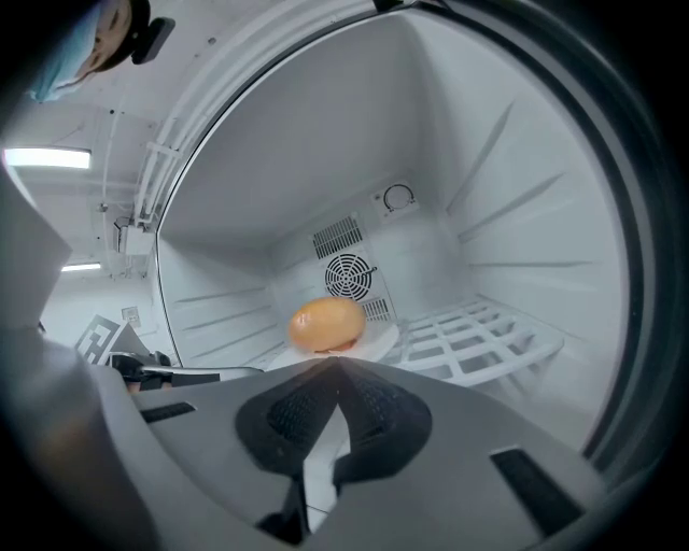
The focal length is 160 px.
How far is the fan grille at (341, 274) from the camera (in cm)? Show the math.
True size ≈ 8.2 cm
Edge pixels: (325, 270), (371, 282)
Size in the image = √((371 - 325)² + (282 - 270)²) = 48 px
Depth = focal length × true size / size in the image = 160 × 8.2 / 48 = 27.3 cm
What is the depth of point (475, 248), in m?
0.148
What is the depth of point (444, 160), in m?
0.130
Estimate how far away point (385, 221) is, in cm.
24.0
